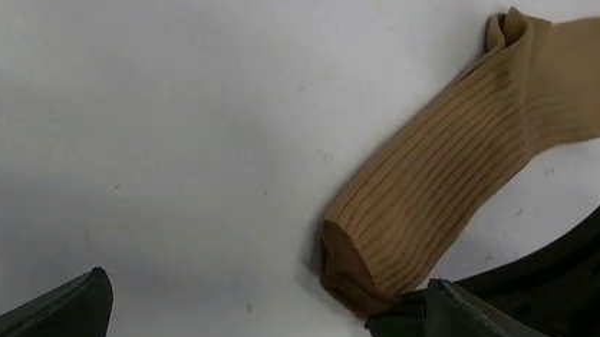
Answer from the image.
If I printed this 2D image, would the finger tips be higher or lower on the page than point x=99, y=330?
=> higher
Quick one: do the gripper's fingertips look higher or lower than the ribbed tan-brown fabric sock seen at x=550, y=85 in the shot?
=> lower
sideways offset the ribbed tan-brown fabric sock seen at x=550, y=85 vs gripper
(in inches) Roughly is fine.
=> 6 inches right
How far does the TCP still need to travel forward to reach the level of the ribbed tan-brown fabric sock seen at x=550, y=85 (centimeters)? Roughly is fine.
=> 20 centimeters
